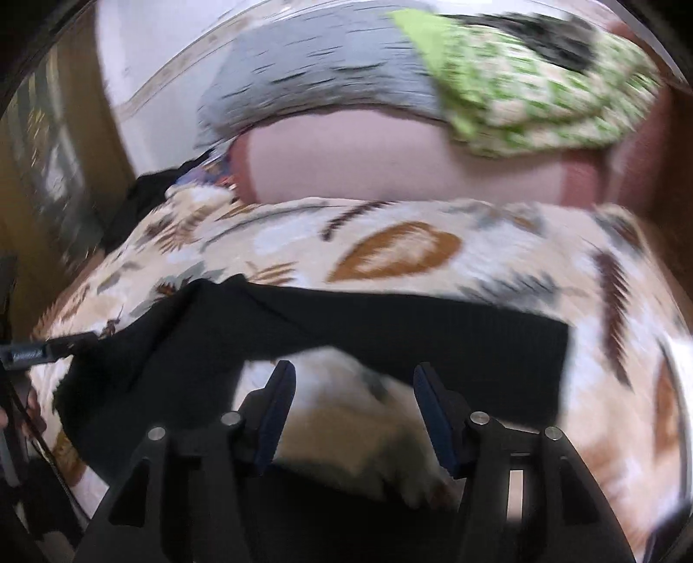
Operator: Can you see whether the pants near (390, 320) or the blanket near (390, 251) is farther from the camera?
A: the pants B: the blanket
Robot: B
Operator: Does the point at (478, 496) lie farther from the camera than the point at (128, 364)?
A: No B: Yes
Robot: A
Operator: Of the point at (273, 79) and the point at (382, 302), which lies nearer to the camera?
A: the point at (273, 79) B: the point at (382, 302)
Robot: B
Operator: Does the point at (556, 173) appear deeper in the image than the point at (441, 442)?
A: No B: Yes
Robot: B
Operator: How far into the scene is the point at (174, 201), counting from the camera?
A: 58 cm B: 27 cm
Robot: A
